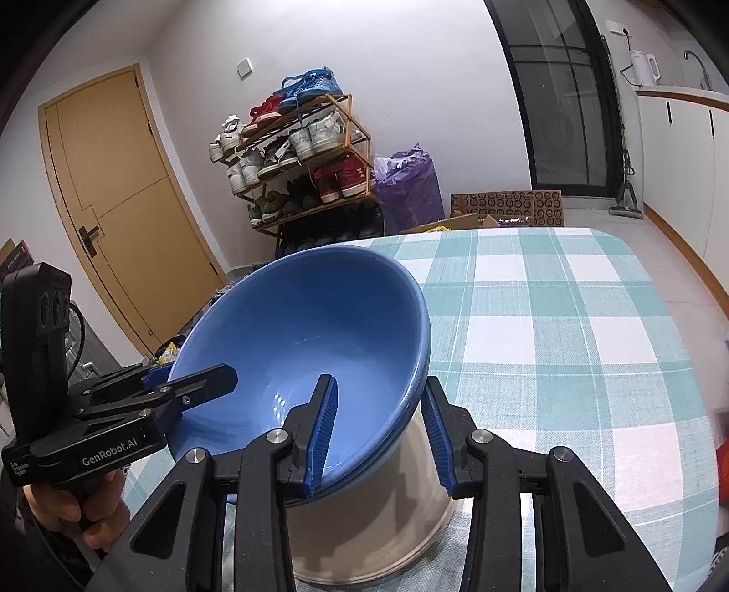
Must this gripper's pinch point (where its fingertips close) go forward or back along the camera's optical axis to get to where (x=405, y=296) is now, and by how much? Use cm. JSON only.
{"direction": "forward", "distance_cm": 2.1}

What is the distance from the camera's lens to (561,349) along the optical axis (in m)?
0.246

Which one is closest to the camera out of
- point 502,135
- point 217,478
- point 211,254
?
point 217,478

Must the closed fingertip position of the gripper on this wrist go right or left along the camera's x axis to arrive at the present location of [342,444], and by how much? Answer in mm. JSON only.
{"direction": "left", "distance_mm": 23}

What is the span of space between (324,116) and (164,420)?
1.098 meters

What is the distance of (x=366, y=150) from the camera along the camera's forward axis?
1038mm

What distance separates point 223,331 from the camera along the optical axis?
0.192 metres

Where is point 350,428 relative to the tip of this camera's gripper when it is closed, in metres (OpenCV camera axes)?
(-0.019, 0.035, 0.038)

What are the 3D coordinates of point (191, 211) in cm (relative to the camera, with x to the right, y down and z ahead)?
(-140.9, -78.4, 165.8)

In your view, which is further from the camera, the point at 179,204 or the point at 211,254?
the point at 211,254

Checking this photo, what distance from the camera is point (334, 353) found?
20.7 cm

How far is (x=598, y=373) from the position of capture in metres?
0.207

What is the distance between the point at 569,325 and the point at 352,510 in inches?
11.32

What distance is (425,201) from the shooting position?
977 mm

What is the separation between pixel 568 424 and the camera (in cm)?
18.5

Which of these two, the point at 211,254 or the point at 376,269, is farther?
the point at 211,254

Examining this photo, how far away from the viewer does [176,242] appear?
1589 mm

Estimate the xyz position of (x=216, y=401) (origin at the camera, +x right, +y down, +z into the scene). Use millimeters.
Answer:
(-116, 62, 169)

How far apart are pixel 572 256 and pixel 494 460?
0.424m

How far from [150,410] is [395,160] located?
1.002 meters

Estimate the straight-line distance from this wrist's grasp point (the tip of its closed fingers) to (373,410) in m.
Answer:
0.043

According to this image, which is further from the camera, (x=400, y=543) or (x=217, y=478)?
(x=400, y=543)

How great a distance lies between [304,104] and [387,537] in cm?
116.1

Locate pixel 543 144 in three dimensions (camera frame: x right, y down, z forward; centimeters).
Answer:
(102.8, -106.3, 127.3)

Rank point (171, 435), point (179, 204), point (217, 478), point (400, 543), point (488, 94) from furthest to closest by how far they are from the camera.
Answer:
point (179, 204), point (488, 94), point (400, 543), point (171, 435), point (217, 478)

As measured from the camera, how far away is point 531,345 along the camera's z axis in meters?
0.264

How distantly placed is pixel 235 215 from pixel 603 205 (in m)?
2.507
